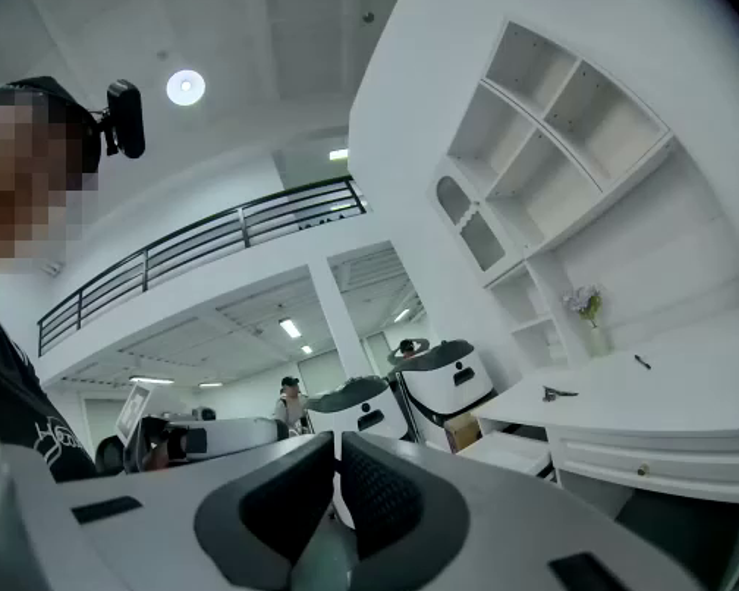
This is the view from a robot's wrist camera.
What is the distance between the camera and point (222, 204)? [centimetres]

It's 281 centimetres away.

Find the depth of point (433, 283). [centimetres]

207 centimetres, roughly.

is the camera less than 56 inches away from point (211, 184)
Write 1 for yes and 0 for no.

0

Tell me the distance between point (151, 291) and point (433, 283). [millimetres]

That's roughly 3131 millimetres.

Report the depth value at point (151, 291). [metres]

The depth is 1.87 metres.

